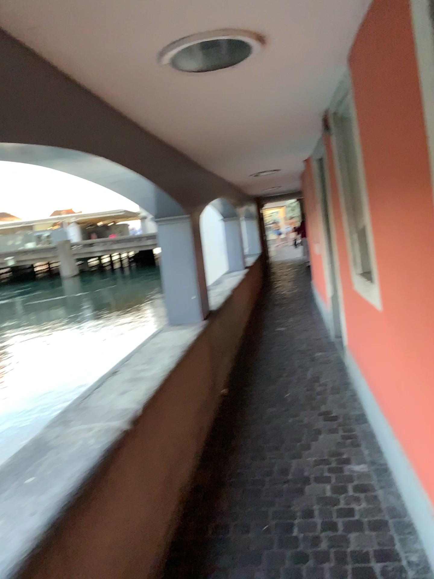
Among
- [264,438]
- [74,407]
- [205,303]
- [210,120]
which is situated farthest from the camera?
[205,303]

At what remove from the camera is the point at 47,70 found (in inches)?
65.2

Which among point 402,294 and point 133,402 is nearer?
point 402,294

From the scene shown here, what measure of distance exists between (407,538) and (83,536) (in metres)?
1.30

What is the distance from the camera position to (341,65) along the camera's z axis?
83.3 inches

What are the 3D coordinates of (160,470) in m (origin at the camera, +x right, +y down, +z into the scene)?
(-0.27, 0.91, 2.35)

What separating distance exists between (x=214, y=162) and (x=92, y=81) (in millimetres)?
2587

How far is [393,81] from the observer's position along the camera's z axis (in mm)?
1376

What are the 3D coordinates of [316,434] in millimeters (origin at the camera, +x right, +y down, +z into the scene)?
(639, 961, 3070)

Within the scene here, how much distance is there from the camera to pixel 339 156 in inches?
94.7

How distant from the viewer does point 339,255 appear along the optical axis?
3.16m

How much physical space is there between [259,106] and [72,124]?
111 centimetres

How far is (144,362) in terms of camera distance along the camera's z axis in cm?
287

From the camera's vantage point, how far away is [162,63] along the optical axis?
1.77m

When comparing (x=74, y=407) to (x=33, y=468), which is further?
(x=74, y=407)

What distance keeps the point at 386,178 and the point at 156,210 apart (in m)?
2.07

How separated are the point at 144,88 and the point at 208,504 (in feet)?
6.59

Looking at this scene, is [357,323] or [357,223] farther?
[357,323]

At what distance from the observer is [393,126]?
1.43 meters

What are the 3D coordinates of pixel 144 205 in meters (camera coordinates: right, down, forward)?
(-0.49, -0.53, 3.30)

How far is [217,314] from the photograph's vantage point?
4770 mm

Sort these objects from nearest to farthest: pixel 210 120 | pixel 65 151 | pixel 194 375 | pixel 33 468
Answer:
pixel 33 468 < pixel 65 151 < pixel 210 120 < pixel 194 375

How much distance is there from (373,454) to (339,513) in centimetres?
51
